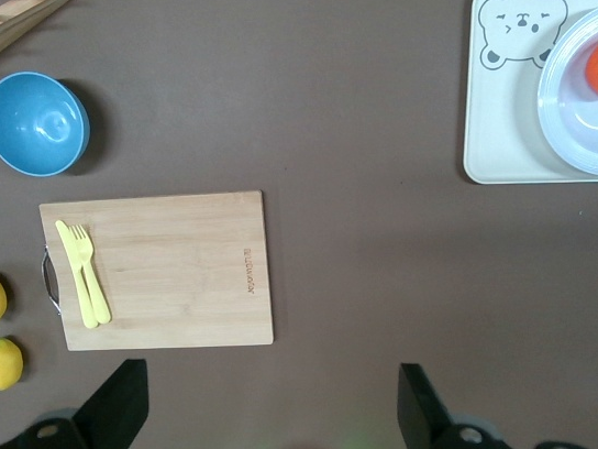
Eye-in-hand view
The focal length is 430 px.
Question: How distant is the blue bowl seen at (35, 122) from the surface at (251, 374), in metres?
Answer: 0.496

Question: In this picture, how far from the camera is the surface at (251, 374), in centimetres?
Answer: 69.0

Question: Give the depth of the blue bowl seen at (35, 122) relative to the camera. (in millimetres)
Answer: 601

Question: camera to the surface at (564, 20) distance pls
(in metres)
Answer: 0.560

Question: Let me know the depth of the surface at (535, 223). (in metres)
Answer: 0.619

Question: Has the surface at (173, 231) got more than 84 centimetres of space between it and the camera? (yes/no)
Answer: No.

